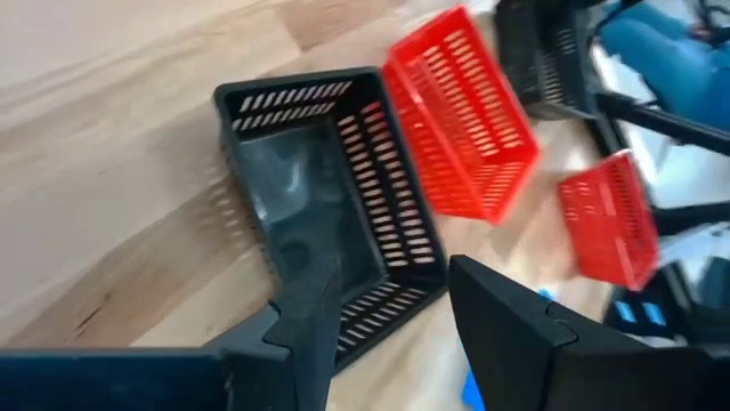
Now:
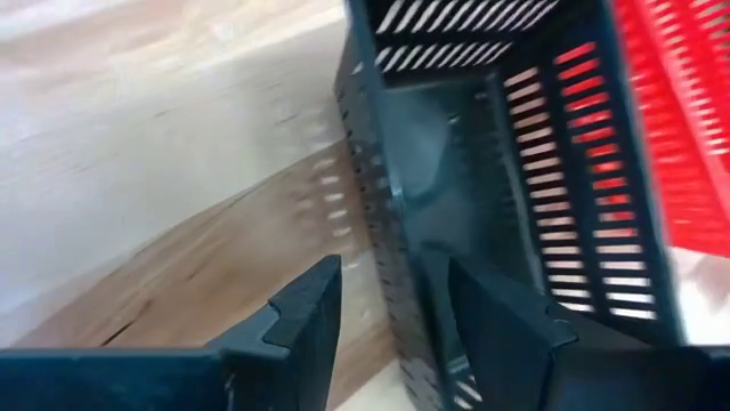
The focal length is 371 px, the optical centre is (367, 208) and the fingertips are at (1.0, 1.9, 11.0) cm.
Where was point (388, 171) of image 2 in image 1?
[254, 196]
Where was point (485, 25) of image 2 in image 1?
[311, 96]
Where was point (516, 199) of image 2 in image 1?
[354, 200]
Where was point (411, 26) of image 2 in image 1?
[262, 104]
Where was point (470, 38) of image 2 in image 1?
[304, 103]
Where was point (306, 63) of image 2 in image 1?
[200, 128]
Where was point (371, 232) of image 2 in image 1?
[254, 231]
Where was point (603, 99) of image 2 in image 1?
[388, 135]
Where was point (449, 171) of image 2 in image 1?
[305, 187]
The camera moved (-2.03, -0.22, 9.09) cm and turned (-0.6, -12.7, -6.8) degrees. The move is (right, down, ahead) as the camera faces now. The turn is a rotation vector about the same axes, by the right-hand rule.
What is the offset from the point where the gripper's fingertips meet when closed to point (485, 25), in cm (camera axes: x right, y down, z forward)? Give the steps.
Match in image 1: (311, 96)
Lens distortion: small
With the camera's turn undone = (311, 96) rotated by (0.6, 12.7, 6.8) degrees = (407, 91)
Disparity in x = 407 - 485 = -78 px
Pixels from centre = 407 - 367 = 40 px
Depth = (focal length * move right - pixels from centre * move ahead) / disparity = (371 * (-2.03) - 40 * 9.09) / (-78) = (-753.13 - 363.6) / (-78) = -1116.73 / (-78) = 14.3 cm
Right of the camera = (x - centre x) * depth / focal length = (485 - 367) * 14.3 / 371 = 4.5 cm
Down from the camera = (y - centre y) * depth / focal length = (25 - 208) * 14.3 / 371 = -7.1 cm
From the fingertips = (right, down, depth) - fingertips = (4.5, -7.1, 14.3) - (1.0, 1.9, 11.0) = (3.5, -9.0, 3.3) cm
Is that point where the fingertips would close? no
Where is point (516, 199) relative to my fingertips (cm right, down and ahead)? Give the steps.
Match in image 1: (354, 200)
Lens distortion: small
With the camera's turn undone = (354, 200) rotated by (0.6, 12.7, 6.8) degrees = (438, 199)
Disparity in x = 438 - 516 = -78 px
Pixels from centre = 438 - 367 = 71 px
Depth = (focal length * move right - pixels from centre * move ahead) / disparity = (371 * (-2.03) - 71 * 9.09) / (-78) = (-753.13 - 645.39) / (-78) = -1398.52 / (-78) = 17.9 cm
Right of the camera = (x - centre x) * depth / focal length = (516 - 367) * 17.9 / 371 = 7.2 cm
Down from the camera = (y - centre y) * depth / focal length = (199 - 208) * 17.9 / 371 = -0.4 cm
From the fingertips = (right, down, depth) - fingertips = (7.2, -0.4, 17.9) - (1.0, 1.9, 11.0) = (6.2, -2.3, 6.9) cm
Is that point where the fingertips would close? no
